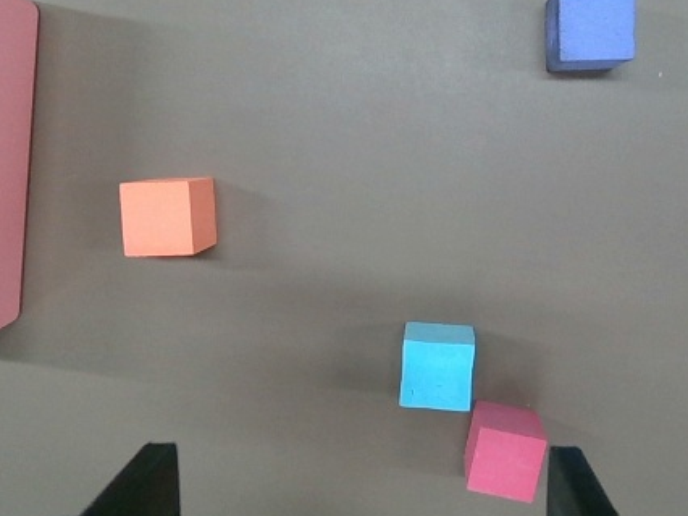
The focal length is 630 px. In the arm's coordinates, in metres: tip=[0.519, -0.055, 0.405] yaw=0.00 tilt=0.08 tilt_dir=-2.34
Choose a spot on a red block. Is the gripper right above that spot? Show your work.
Red block: at (506, 447)
Where the gripper would land: (420, 226)
Gap right in the image ≈ 0.073 m
Gap up in the image ≈ -0.180 m
Image right, in the arm's axes = (cos(yaw), sin(yaw)) = (cos(0.00), sin(0.00)) = (1.000, 0.000)
Image up, in the arm's axes = (-sin(yaw), cos(yaw)) = (0.000, 1.000)
Move = gap right × image right + gap up × image up = 0.073 × (1.000, 0.000) + (-0.180) × (0.000, 1.000) = (0.073, -0.180) m
Goal = tip + move = (0.519, -0.055) + (0.073, -0.180) = (0.592, -0.235) m
Distance to move = √(0.073² + (-0.180)²) = 0.194 m
Lined up (within 0.02 m)? 0.194 ≥ 0.02, so no
